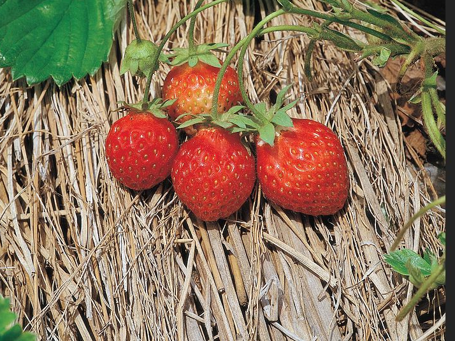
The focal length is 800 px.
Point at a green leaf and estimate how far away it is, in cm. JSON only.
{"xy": [403, 259], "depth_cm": 30.5}
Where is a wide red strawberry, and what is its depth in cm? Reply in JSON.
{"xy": [304, 169], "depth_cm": 30.5}
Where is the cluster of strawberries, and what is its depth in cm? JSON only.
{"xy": [225, 153], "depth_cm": 30.6}
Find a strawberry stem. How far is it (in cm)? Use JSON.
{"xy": [180, 23], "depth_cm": 29.8}
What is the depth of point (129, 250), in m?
0.321
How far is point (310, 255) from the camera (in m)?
0.319
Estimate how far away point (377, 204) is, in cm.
33.1
